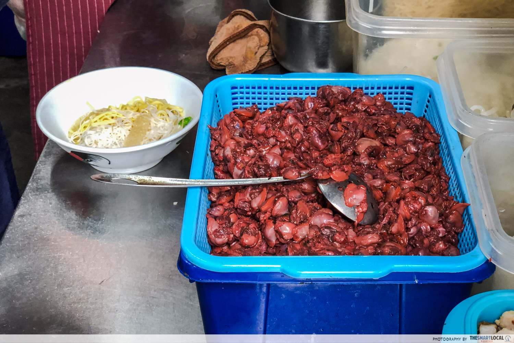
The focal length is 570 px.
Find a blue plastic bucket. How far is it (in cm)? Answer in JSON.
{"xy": [329, 301], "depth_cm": 51.8}
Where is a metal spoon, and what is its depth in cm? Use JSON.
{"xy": [323, 185], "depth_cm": 58.1}
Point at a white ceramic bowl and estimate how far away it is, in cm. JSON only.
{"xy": [116, 94], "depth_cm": 79.3}
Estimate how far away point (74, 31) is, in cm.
104.8
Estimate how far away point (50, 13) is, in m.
1.04
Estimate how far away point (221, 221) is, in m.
0.57
